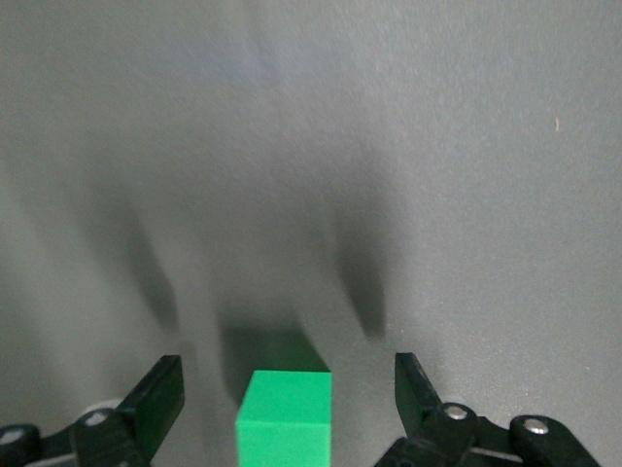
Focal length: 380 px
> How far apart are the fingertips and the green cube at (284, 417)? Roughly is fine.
3 cm
